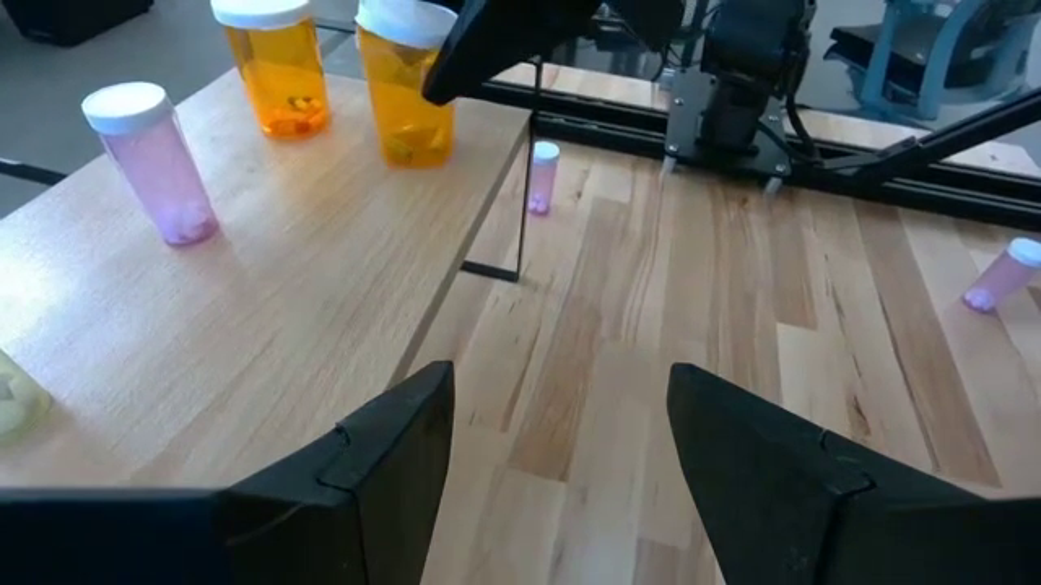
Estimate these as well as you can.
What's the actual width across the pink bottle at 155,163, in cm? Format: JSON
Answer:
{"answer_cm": 2.6}
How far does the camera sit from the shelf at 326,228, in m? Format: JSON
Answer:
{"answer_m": 0.236}
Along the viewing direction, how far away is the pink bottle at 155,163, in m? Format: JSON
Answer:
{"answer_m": 0.198}
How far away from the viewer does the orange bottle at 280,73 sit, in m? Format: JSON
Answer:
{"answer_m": 0.259}
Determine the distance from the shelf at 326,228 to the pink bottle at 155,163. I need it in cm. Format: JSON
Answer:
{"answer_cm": 6.7}
